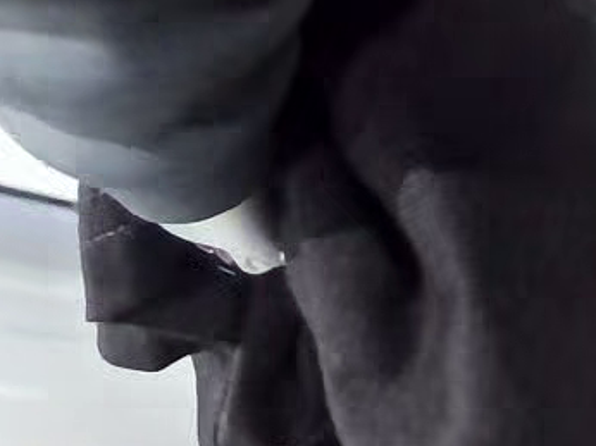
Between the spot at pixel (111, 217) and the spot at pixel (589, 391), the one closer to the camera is the spot at pixel (589, 391).
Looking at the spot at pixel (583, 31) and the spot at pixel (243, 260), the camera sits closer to the spot at pixel (583, 31).
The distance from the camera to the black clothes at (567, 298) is 5.2 centimetres.
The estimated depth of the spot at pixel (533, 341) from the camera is 5.0 centimetres.
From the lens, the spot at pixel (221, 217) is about 7.2 centimetres away.
